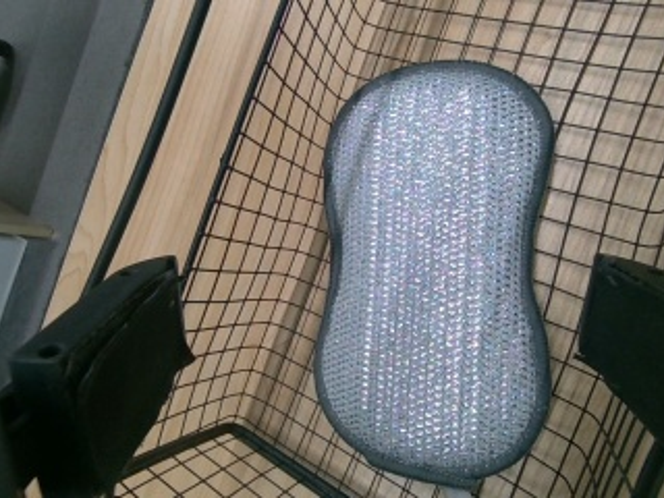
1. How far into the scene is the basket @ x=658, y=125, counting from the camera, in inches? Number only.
6.7
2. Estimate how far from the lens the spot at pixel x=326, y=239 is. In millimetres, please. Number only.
226
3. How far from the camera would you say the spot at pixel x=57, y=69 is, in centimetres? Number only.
131.9
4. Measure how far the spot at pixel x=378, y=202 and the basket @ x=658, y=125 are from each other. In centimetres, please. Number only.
11.1
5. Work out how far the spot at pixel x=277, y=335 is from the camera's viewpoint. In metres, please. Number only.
0.232
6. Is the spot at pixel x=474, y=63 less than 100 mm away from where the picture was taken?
no
